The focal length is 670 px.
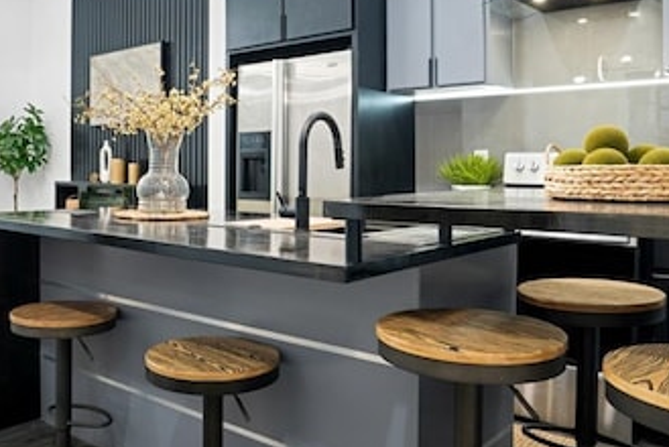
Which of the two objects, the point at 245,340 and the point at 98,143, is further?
the point at 98,143

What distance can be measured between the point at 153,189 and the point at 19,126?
20.3 ft

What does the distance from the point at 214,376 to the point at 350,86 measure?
2.60m

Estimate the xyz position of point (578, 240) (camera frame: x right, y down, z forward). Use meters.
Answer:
(1.06, 0.06, 3.16)

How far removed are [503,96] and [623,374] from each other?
2.97 meters

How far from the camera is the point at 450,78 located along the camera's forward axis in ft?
12.8

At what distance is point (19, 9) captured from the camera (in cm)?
803

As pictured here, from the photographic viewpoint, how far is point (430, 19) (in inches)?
156

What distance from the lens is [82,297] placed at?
2.63 metres

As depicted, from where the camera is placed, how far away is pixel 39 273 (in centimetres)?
283

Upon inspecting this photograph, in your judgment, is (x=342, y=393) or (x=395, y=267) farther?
(x=342, y=393)

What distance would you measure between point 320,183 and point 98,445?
2152 mm

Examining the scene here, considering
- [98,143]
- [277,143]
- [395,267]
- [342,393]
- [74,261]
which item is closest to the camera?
[395,267]

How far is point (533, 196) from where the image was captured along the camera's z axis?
1.80 meters

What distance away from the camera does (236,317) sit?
216cm

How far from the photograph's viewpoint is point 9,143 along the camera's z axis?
7.54 metres

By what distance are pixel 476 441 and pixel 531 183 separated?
8.40ft

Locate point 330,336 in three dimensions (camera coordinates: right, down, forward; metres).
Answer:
(-0.02, 0.31, 1.97)

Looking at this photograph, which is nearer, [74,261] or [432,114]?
[74,261]

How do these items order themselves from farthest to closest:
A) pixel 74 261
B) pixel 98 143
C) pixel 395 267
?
pixel 98 143, pixel 74 261, pixel 395 267

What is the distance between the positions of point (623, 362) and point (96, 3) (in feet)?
23.0

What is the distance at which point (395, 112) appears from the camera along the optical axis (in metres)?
4.30

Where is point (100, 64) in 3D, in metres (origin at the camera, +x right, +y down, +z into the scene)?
(-2.56, -1.75, 6.90)
